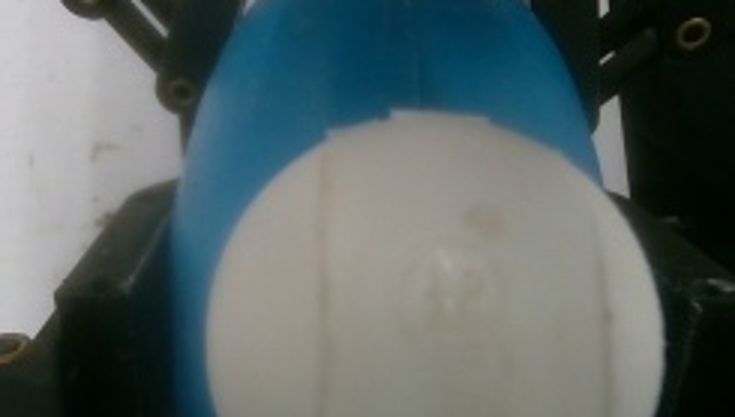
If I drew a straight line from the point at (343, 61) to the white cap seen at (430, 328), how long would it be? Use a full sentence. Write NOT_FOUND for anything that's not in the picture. Between the point at (343, 61) and the white cap seen at (430, 328), the distance is 0.033 meters.
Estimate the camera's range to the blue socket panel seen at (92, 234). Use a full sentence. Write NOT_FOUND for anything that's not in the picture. NOT_FOUND
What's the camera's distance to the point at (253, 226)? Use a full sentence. From the viewpoint of this photo, the point at (253, 226) is 0.064 meters away.
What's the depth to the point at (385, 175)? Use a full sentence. The distance from the camera to the point at (385, 175) comes out to 0.061 meters.
